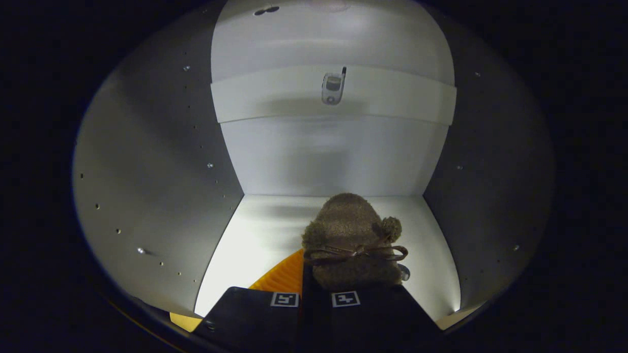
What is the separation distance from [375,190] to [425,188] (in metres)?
0.09

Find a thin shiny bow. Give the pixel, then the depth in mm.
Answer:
[361, 253], 97 mm

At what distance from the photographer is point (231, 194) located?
9.53 inches

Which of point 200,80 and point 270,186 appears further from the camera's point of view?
point 270,186

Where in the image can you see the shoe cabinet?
[155,194]

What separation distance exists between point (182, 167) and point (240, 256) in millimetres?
142

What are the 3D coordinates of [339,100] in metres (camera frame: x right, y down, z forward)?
(0.029, -0.099, 0.171)

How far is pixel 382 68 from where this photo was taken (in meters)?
0.14

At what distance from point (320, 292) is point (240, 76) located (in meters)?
0.25

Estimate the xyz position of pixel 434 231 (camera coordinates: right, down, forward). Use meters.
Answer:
(0.173, 0.089, 0.180)

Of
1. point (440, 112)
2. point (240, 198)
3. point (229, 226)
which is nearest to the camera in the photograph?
point (440, 112)

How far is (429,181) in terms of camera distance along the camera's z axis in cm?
22.7

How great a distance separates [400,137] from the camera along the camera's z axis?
191 millimetres

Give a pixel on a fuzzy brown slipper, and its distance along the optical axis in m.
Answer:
(351, 235), 0.112 m

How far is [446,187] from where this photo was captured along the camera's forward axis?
181 mm

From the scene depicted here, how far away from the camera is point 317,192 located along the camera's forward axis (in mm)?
256

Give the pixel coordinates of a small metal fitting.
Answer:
(404, 272)

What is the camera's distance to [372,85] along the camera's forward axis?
0.510 ft

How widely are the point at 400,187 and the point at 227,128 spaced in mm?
276

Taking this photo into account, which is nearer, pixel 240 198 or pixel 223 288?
pixel 223 288

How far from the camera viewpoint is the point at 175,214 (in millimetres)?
131
